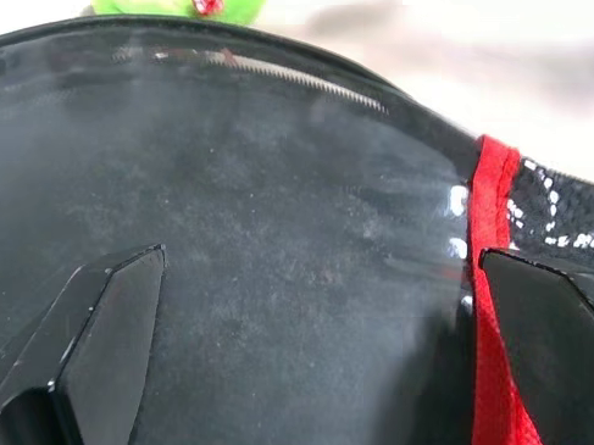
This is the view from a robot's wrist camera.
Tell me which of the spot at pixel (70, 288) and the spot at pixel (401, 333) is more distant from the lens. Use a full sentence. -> Ranking the spot at pixel (70, 288) and the spot at pixel (401, 333) by depth, the farther comes out as the spot at pixel (401, 333).
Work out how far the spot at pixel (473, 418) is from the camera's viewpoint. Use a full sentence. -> Along the camera's viewing axis, the spot at pixel (473, 418) is 10 cm out.
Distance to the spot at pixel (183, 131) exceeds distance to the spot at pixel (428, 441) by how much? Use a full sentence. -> The additional distance from the camera to the spot at pixel (183, 131), beyond the spot at pixel (428, 441), is 5 cm.
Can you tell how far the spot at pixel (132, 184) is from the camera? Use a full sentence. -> In camera coordinates, the spot at pixel (132, 184) has a depth of 12 cm.
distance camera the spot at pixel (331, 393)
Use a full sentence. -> The spot at pixel (331, 393) sits 10 cm from the camera.
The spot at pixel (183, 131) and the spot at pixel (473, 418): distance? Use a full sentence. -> Going straight from the spot at pixel (183, 131) to the spot at pixel (473, 418) covers 10 cm.
